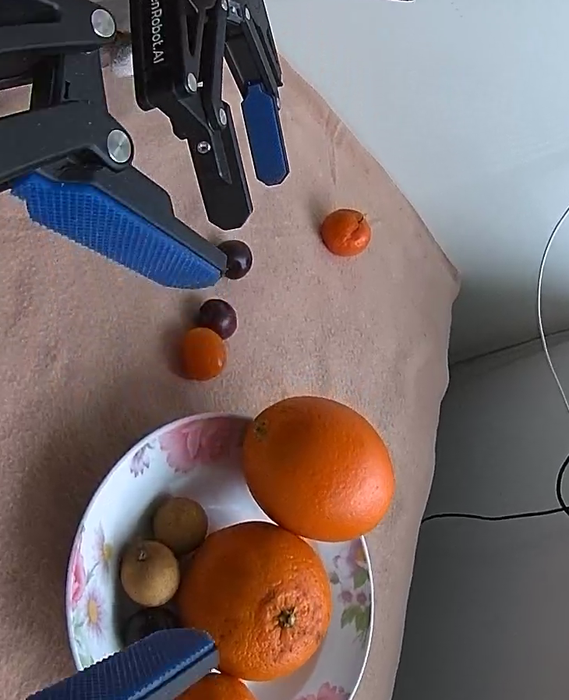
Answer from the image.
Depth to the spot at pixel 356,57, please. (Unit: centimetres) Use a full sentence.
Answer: Looking through the camera, the spot at pixel 356,57 is about 41.6 cm away.
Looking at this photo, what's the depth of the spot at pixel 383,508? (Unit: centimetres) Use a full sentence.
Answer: Seen from the camera, the spot at pixel 383,508 lies at a depth of 21.1 cm.
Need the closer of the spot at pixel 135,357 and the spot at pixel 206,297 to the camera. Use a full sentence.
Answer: Looking at the spot at pixel 135,357 and the spot at pixel 206,297, the camera sits closer to the spot at pixel 135,357.
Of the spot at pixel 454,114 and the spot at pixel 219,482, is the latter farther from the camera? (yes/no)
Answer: no
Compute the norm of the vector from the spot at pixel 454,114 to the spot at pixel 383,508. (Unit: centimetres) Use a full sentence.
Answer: distance from the spot at pixel 454,114 to the spot at pixel 383,508 is roughly 40.7 cm
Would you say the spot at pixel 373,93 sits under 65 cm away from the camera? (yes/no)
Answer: yes
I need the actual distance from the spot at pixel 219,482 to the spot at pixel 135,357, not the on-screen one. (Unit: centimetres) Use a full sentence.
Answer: The distance from the spot at pixel 219,482 to the spot at pixel 135,357 is 7.7 cm.
